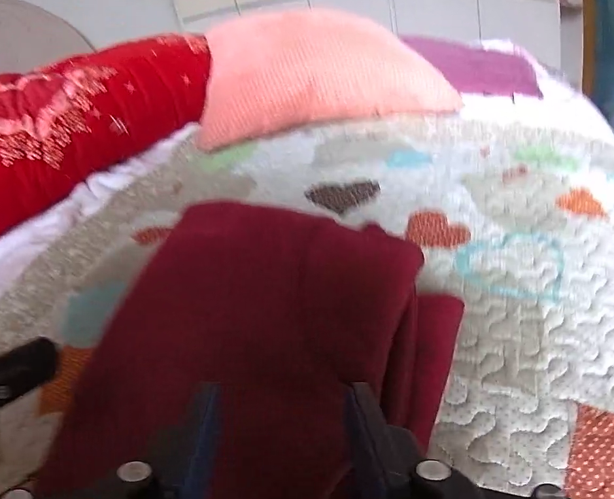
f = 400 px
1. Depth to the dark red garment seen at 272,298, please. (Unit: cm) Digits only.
25.8
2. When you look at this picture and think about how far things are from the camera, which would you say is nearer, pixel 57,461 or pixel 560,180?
pixel 57,461
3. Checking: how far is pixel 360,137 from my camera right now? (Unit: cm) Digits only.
52.5
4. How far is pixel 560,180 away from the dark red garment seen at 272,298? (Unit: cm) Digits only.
36.6
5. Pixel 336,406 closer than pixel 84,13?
yes
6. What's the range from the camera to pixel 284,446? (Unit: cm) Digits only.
17.6
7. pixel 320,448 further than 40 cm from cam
no
